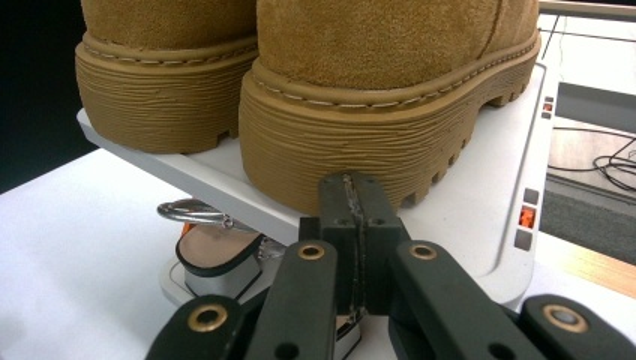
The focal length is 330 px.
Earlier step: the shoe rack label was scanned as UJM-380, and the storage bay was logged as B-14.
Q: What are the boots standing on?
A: A white rack shelf
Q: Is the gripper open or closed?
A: Closed
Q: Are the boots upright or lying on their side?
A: The boots are upright.
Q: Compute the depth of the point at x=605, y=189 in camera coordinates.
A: 138.5 cm.
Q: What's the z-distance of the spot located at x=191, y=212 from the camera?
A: 23.2 cm.
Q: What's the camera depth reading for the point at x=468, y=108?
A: 13.2 cm.
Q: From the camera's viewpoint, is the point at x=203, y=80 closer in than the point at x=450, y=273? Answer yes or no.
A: No.
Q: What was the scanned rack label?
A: The scanned rack label was UJM-380.
